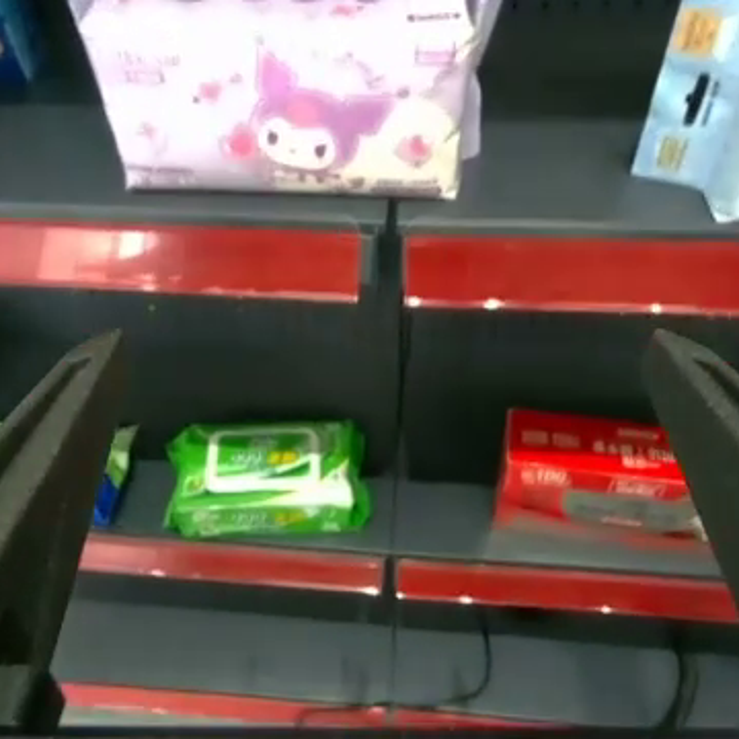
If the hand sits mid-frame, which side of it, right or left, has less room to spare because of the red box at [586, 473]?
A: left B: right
B
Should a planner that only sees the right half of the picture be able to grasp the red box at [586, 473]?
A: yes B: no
A
